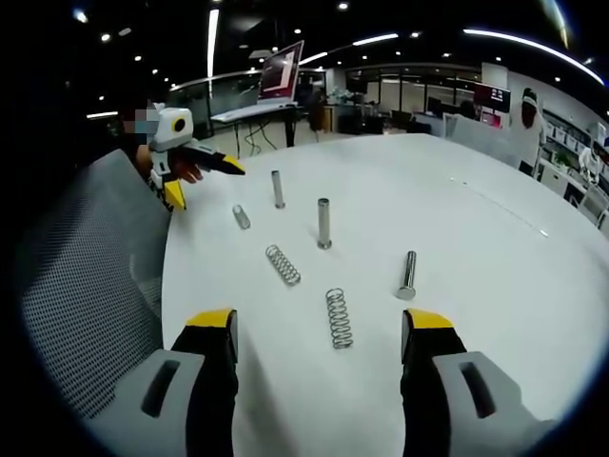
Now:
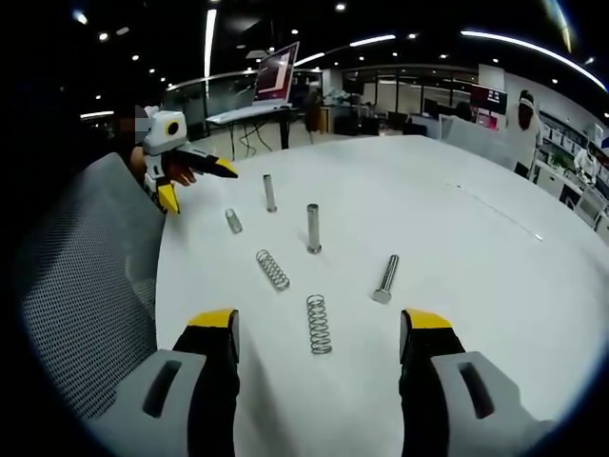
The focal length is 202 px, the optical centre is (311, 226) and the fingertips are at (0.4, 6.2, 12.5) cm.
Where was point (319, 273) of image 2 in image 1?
[330, 269]
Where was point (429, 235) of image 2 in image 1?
[439, 232]
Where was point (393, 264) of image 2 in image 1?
[412, 260]
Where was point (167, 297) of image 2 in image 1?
[173, 295]
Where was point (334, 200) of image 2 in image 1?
[340, 197]
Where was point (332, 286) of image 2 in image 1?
[344, 281]
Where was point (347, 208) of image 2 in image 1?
[356, 205]
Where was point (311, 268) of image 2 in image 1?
[323, 264]
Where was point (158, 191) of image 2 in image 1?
[164, 188]
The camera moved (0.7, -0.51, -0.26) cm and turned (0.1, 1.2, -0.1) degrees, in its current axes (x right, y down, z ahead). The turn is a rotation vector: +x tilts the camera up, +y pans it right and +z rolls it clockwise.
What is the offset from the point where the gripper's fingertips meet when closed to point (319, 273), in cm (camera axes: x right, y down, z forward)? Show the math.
In image 1: (330, 269)
Lens distortion: small
Without the rotation = (330, 269) rotated by (-0.1, -1.2, 0.1) degrees = (326, 269)
Shift in x = 326 − 319 = 7 px, too small to triangulate
Depth ≈ 20.5 cm
Right of the camera = (x − centre x) × depth ÷ focal length = (319 − 311) × 20.5 ÷ 202 = 0.8 cm
Down from the camera = (y − centre y) × depth ÷ focal length = (273 − 226) × 20.5 ÷ 202 = 4.8 cm
Offset = (right, down, depth) − fingertips = (0.8, 4.8, 20.5) − (0.4, 6.2, 12.5) = (0.4, -1.4, 8.0) cm
Between the fingers? no
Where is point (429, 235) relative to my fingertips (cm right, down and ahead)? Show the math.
In image 1: (439, 232)
Lens distortion: too large to triangulate
Depth ≈ 24.4 cm
Right of the camera ≈ 16.3 cm
Down from the camera ≈ 1.3 cm
Offset = (right, down, depth) − fingertips = (16.3, 1.3, 24.4) − (0.4, 6.2, 12.5) = (15.9, -4.9, 11.9) cm
Between the fingers? no
